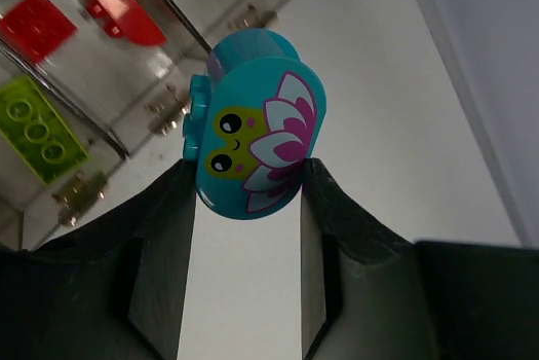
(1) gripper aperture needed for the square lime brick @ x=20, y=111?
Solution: 0.031 meters
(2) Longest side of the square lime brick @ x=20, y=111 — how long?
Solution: 0.062 meters
